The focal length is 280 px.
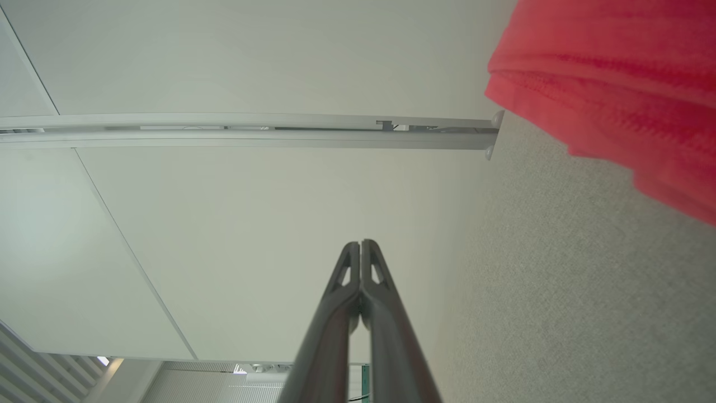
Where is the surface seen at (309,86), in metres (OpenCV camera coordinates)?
(-0.101, -0.295, 0.598)

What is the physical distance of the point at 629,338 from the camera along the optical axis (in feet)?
0.497

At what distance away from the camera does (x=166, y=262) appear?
0.920 metres

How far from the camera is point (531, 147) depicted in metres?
0.261

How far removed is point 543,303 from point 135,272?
116.9 cm

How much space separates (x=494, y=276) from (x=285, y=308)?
85.8 cm

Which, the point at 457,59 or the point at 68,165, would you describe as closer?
the point at 457,59

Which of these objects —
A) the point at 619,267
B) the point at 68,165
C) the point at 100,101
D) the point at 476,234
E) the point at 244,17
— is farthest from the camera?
the point at 68,165

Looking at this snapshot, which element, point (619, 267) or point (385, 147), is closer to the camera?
point (619, 267)

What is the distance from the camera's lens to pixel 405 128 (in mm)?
642

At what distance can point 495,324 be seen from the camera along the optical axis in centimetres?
31.8

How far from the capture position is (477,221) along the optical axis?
0.392 m

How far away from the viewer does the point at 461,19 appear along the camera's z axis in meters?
0.510

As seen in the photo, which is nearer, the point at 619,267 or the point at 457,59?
the point at 619,267

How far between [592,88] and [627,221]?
0.110 m

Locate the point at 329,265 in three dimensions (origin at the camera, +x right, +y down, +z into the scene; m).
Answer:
(-0.086, 0.137, 0.891)

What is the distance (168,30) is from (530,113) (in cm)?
70.7

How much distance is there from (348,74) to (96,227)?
34.91 inches

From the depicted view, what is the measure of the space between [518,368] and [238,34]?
70.6 cm

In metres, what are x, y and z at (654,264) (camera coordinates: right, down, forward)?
(0.157, 0.022, 0.139)

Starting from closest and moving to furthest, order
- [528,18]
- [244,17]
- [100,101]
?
[528,18] → [244,17] → [100,101]

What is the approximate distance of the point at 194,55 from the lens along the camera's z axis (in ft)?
1.873

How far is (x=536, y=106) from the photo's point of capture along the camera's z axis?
11.5 cm
